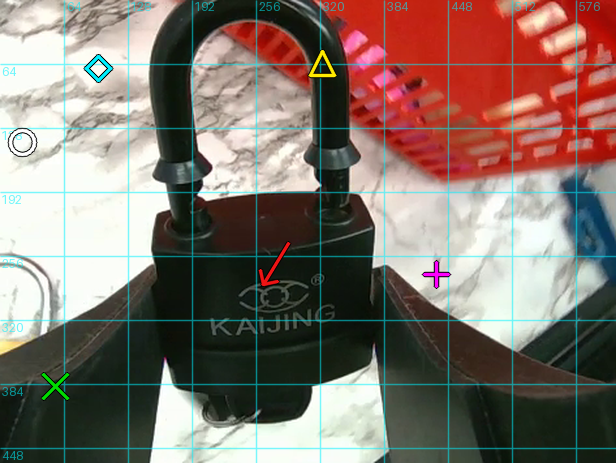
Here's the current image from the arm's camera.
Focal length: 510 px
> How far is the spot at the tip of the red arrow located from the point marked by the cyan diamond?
0.288 m
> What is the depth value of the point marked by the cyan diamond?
0.340 m
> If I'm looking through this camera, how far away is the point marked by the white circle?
0.315 m
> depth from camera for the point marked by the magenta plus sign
0.436 m
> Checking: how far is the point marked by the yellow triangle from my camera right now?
0.103 m
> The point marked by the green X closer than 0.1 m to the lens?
yes
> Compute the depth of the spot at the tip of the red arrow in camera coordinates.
0.117 m
